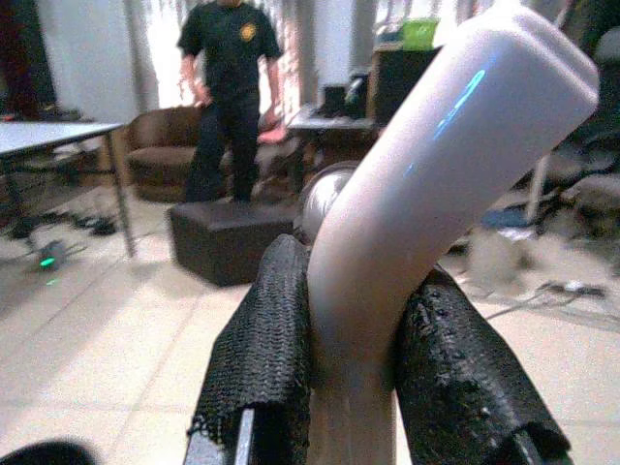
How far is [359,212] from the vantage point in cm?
6.9

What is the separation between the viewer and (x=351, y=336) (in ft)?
0.24

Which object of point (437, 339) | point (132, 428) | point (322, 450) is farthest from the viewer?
point (132, 428)

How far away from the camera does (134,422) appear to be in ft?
3.31

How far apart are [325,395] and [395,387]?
0.047 ft

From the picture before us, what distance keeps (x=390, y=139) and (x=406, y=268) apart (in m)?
0.02

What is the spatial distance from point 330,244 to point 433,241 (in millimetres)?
18

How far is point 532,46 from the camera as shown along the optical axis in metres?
0.06

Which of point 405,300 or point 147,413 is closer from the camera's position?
point 405,300

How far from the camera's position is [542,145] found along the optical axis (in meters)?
0.07

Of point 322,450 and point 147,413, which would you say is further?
point 147,413

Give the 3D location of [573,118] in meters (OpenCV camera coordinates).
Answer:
(0.043, -0.018, 0.065)

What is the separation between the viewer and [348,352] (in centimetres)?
7.4

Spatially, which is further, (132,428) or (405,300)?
(132,428)

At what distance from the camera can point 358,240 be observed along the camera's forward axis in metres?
0.07

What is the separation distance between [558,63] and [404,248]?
3.8cm

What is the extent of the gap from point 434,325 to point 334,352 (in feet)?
0.07

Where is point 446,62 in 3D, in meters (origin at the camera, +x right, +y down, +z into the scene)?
(0.023, -0.028, 0.067)

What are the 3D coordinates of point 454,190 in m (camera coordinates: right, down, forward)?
(0.024, -0.006, 0.065)

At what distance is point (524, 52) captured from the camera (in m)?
0.06

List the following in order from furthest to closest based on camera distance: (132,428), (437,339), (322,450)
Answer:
(132,428)
(322,450)
(437,339)

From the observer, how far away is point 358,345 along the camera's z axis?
73 millimetres

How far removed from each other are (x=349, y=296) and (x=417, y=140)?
0.097 ft
